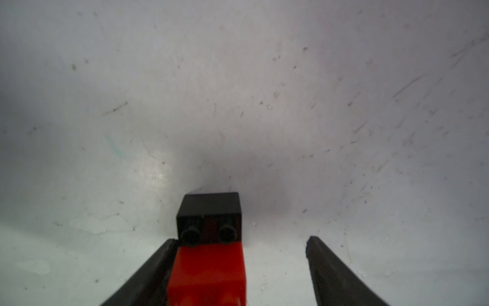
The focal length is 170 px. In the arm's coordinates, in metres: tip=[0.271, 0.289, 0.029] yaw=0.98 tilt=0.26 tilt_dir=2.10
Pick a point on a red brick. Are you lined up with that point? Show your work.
Red brick: pixel (209, 273)
Spot straight below the gripper: (242, 247)
Gap right in the image: about -0.017 m
Gap up in the image: about 0.007 m, ignoring height (the point only appears below the landing spot because of the viewpoint)
Image right, in the arm's axes = (cos(yaw), sin(yaw)) = (cos(0.98), sin(0.98)) = (0.557, 0.830)
Image up, in the arm's axes = (-sin(yaw), cos(yaw)) = (-0.830, 0.557)
Move = gap right * image right + gap up * image up = -0.017 * (0.557, 0.830) + 0.007 * (-0.830, 0.557) = (-0.015, -0.010) m
Target = tip + move = (0.271, 0.289) + (-0.015, -0.010) = (0.256, 0.279) m
Length of the move = sqrt((-0.015)^2 + (-0.010)^2) = 0.018 m
Lined up (within 0.02 m)? 0.018 < 0.02, so yes
